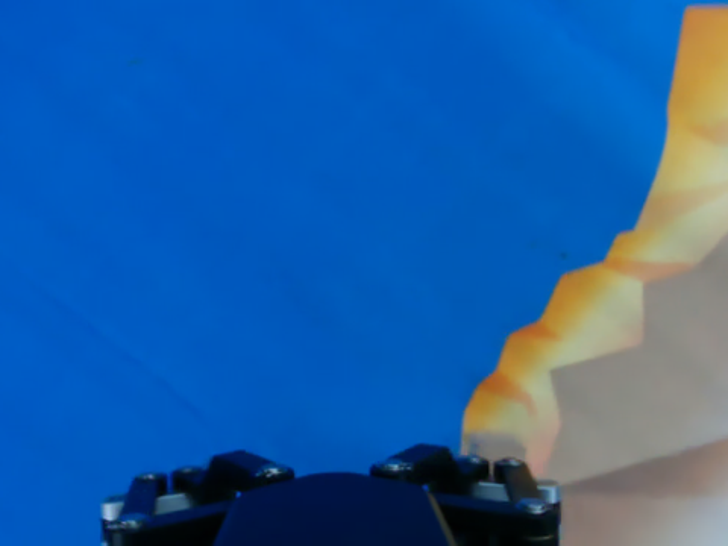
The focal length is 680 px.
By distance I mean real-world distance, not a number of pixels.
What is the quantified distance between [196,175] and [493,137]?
0.120 meters

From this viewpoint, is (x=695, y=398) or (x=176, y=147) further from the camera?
(x=695, y=398)

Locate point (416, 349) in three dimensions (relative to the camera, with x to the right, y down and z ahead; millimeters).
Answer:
(22, 32, 286)

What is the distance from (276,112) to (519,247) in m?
0.112

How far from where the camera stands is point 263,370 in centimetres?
28.4

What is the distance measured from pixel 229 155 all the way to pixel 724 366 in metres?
0.221

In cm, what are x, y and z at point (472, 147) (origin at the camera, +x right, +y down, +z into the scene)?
(4.3, -5.0, 27.7)

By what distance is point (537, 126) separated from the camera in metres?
0.277

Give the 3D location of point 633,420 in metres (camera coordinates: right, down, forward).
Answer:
(0.113, 0.062, 0.293)

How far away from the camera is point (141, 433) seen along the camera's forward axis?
28.5cm

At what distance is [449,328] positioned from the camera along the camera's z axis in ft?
0.935

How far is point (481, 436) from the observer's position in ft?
0.952

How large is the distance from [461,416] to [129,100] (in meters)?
0.187

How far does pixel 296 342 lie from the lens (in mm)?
283

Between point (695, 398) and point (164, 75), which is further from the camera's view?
point (695, 398)

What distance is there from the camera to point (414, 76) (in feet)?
0.895

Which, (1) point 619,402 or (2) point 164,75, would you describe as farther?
(1) point 619,402

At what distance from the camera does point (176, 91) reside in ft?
0.885

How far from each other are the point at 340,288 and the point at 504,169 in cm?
8.2

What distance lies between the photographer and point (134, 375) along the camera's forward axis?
0.282 metres

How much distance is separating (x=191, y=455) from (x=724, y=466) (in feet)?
0.742
